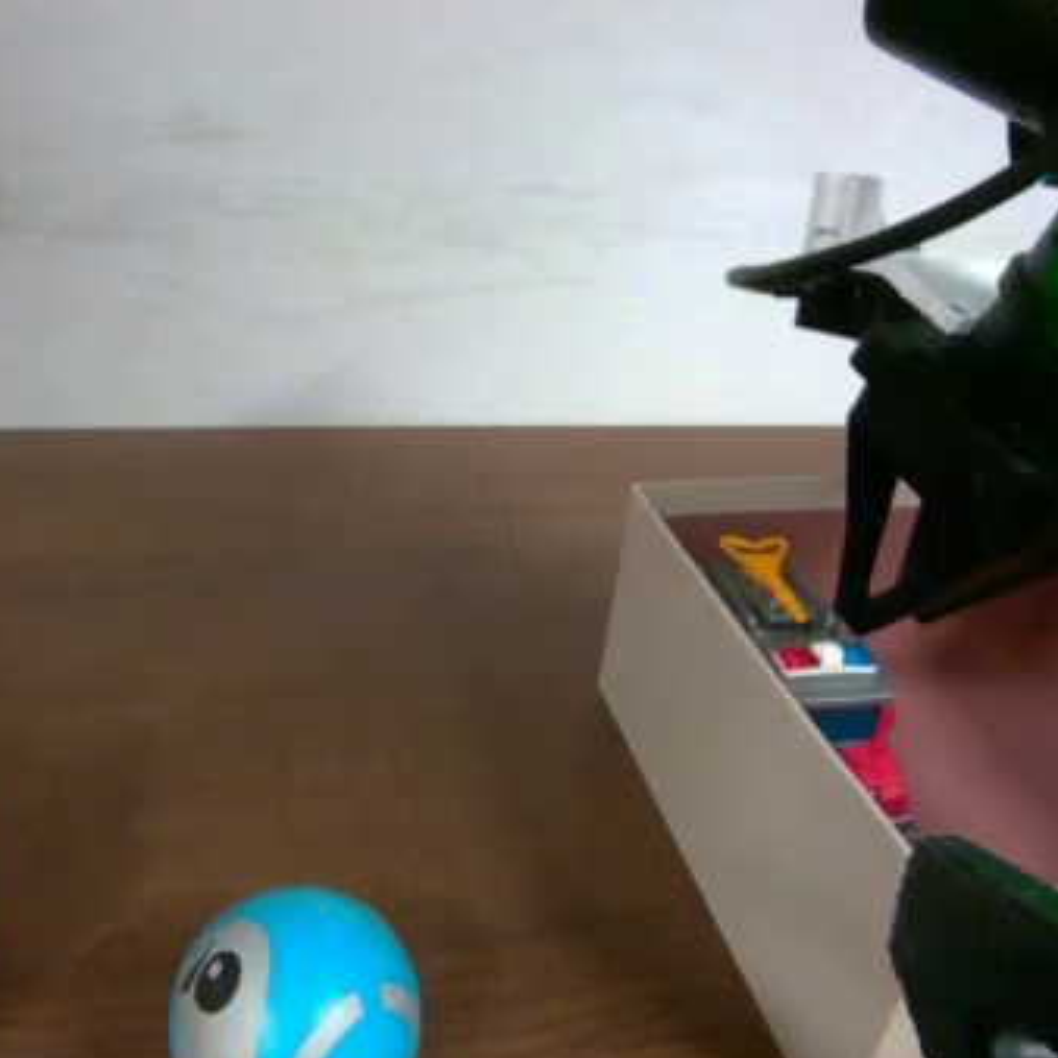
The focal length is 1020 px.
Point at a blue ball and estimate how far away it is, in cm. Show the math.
Pixel: (298, 984)
Edge pixels: (173, 992), (417, 992)
Size in pixels = 417 - 173 = 244 px
Real size: about 5.5 cm
Distance = focal length * real size / size in pixels = 1020 * 5.5 / 244 = 23.0 cm
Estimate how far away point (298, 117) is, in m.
0.54
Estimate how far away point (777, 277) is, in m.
0.34
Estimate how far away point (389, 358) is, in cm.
60.6
